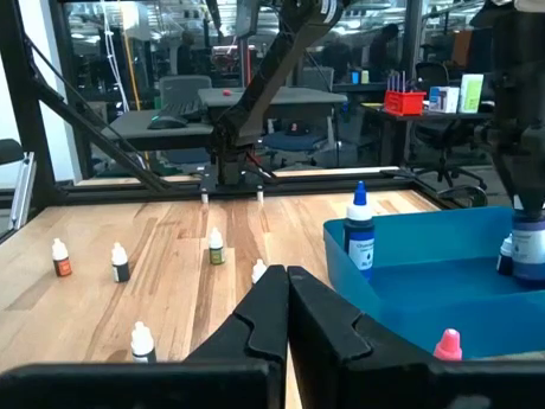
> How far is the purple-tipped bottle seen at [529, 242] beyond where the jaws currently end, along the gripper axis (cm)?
27.1 cm
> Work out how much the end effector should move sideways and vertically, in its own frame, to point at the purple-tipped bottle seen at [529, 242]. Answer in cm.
right: 28.5 cm / down: 11.2 cm
